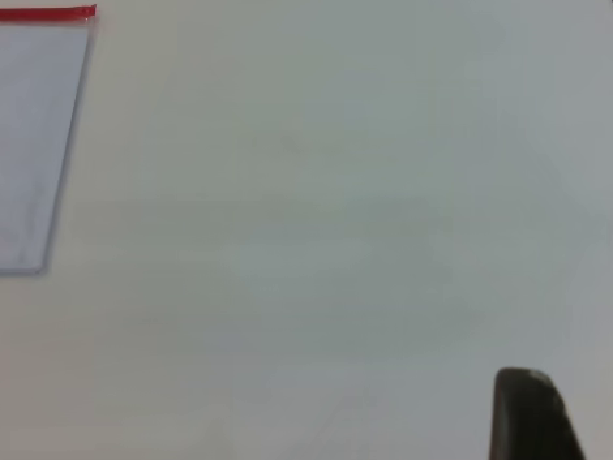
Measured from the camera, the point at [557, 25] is 63.2 cm away.
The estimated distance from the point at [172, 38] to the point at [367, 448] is 34.7 cm.
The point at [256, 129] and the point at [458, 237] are 16.6 cm apart.
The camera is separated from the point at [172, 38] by 61.9 cm.
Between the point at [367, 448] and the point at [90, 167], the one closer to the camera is the point at [367, 448].
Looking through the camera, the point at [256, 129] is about 57.6 cm away.
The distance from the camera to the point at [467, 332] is 49.7 cm.
